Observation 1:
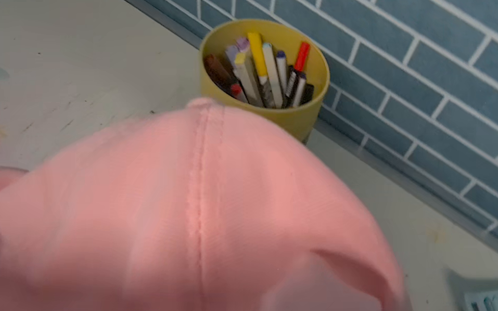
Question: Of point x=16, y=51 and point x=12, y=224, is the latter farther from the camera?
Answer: no

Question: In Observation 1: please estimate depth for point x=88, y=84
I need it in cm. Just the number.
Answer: 50.7

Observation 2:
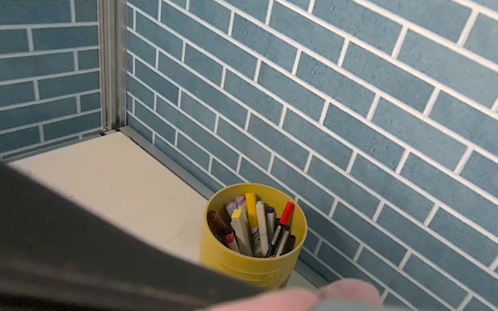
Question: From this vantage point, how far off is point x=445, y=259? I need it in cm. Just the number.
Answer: 41.4

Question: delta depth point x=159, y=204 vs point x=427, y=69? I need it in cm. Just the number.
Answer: 26.7

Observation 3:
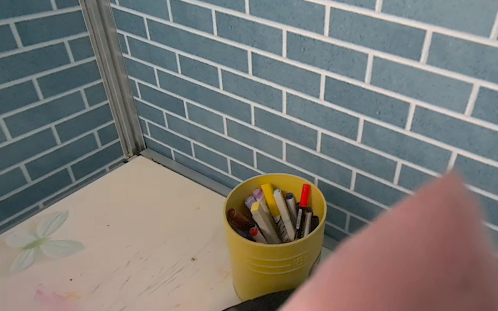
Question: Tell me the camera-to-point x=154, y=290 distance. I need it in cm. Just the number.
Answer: 52.8

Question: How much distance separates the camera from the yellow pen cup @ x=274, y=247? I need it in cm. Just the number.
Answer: 36.4

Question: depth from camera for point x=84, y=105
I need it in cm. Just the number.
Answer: 74.5

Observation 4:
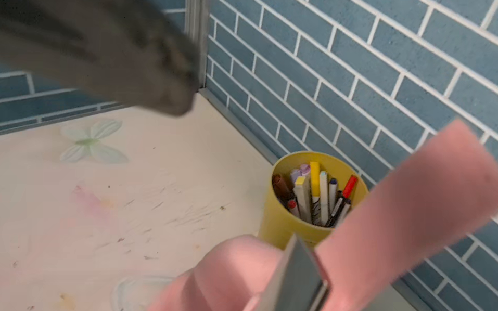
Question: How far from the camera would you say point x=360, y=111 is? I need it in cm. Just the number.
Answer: 48.9

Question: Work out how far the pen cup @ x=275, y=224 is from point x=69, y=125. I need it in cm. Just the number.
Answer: 42.2

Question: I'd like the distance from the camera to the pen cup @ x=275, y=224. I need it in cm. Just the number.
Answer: 38.2

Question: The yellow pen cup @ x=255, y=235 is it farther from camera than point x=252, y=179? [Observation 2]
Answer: no

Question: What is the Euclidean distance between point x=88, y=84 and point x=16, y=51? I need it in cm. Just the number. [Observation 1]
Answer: 9.8

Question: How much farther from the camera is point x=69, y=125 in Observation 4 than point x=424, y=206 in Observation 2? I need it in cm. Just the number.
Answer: 23.5

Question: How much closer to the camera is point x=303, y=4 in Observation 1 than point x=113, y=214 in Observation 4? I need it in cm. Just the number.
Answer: 9.3

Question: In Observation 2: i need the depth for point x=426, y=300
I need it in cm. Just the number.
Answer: 45.2

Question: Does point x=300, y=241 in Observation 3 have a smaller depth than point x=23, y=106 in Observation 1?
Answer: yes

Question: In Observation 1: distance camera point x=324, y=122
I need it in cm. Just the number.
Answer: 52.0

